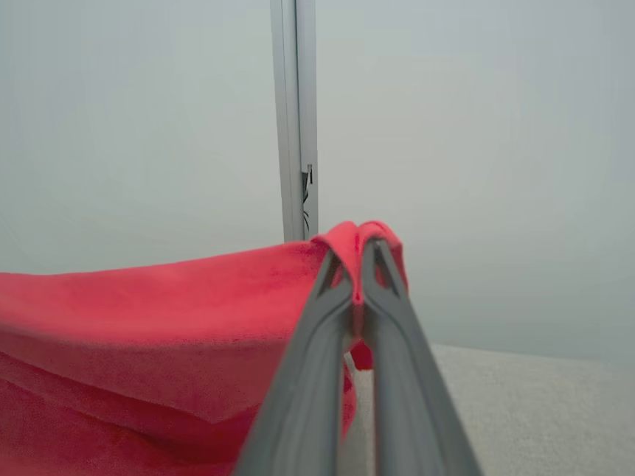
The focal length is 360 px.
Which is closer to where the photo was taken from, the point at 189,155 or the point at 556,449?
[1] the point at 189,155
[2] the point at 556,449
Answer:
[2]
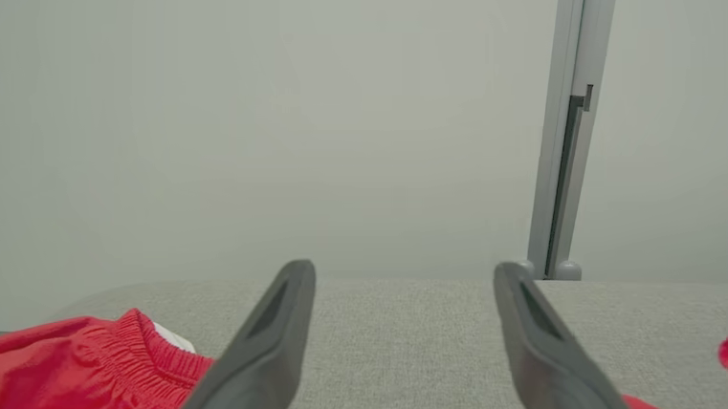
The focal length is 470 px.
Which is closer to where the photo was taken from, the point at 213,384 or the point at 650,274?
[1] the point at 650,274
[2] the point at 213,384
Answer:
[2]
